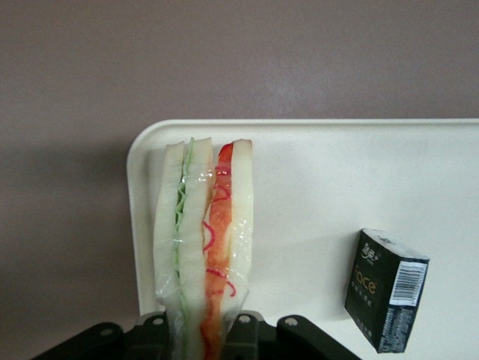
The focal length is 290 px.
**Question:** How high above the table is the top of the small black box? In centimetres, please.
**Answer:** Approx. 5.8 cm

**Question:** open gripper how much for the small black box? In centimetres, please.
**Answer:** Approx. 5.6 cm

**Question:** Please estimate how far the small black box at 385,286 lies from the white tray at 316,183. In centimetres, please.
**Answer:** Approx. 8.9 cm

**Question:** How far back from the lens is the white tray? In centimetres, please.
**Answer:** Approx. 23.5 cm

